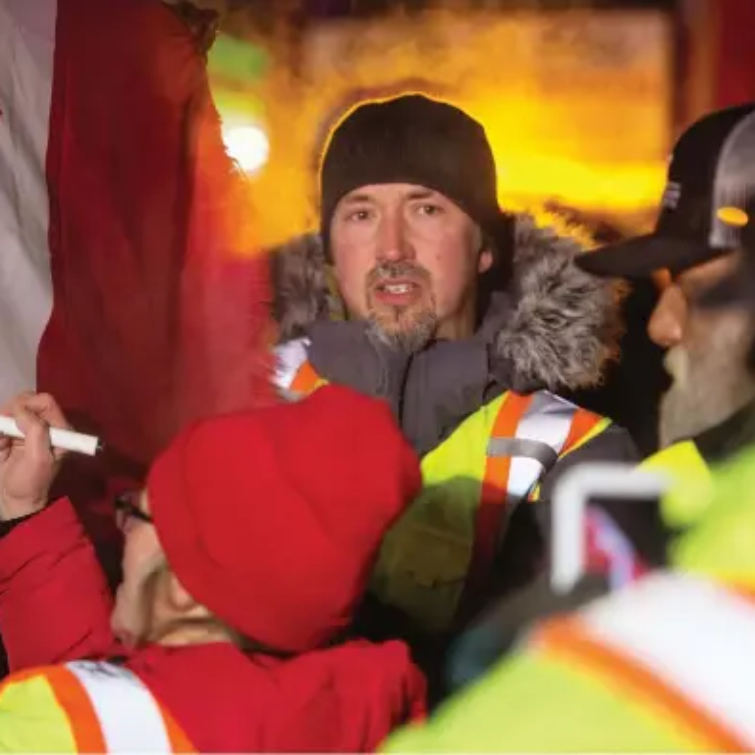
Query: Depth-wise, how much farther is point (538,214) than the black baseball cap at (714,185)?
[A] 3 cm
[B] 6 cm
[C] 27 cm
[D] 13 cm
Result: [C]
Query: What is the Euclidean distance between the black baseball cap at (714,185) and the red knit hat at (283,511)?
[A] 57 cm
[B] 103 cm
Result: [A]
Query: What's the distance between the man in black beanie at (450,347) and point (628,58)?
[A] 22 cm
[B] 37 cm
Result: [B]
Query: Estimate the camera's range to the red knit hat at (283,511).
[A] 155 cm
[B] 338 cm
Result: [A]
